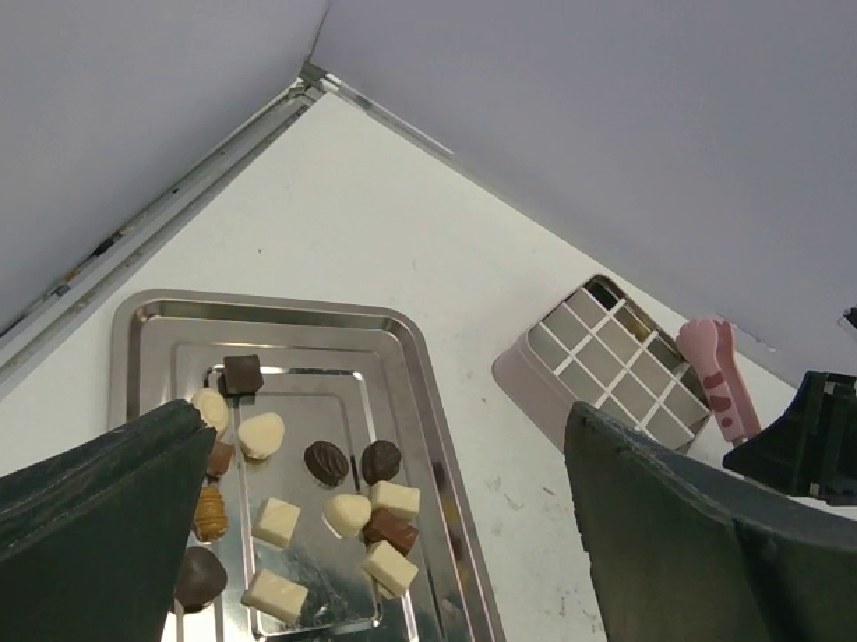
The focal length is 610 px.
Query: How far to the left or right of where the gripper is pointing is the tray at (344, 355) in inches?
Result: left 1.8
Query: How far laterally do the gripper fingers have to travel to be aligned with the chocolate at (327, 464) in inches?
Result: left 2.0
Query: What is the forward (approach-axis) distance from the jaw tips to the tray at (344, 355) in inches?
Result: 9.4
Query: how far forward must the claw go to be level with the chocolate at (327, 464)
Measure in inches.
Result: 5.1
